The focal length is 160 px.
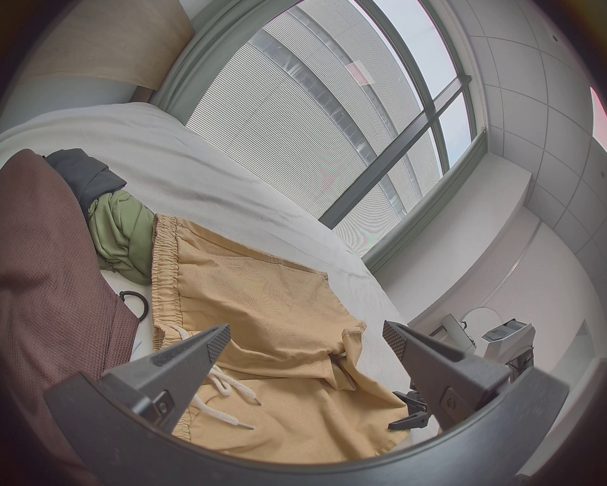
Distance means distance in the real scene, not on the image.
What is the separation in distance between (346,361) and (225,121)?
49.78 inches

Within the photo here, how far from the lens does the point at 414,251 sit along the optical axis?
1.86 meters

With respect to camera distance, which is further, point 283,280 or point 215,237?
point 283,280

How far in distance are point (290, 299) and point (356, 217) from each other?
141.6 cm

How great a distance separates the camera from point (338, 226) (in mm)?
1568

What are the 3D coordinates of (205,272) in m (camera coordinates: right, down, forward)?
(-0.110, 0.033, 0.167)

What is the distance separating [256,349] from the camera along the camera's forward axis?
0.16 m

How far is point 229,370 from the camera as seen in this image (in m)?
0.14

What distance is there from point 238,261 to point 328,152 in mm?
1221

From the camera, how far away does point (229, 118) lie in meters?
0.82

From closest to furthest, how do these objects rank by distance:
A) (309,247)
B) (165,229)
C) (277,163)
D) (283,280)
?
(165,229) < (283,280) < (309,247) < (277,163)

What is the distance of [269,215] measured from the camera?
0.60 m

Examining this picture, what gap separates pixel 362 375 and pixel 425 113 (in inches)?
82.14

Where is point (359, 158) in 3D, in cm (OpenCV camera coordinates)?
(49.8, -75.3, 131.2)

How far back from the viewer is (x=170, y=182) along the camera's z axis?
29.2 cm

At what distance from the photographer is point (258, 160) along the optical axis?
1.06 metres

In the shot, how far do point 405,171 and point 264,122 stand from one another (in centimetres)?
138.4

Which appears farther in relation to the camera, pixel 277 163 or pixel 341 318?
pixel 277 163

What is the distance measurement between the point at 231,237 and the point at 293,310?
0.20m

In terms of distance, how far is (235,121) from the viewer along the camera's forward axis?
0.85 metres

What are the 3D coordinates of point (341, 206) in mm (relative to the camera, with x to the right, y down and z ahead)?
(351, -336, 1465)

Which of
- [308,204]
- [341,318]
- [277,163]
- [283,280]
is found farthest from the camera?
[308,204]

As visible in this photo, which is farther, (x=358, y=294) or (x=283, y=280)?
(x=358, y=294)
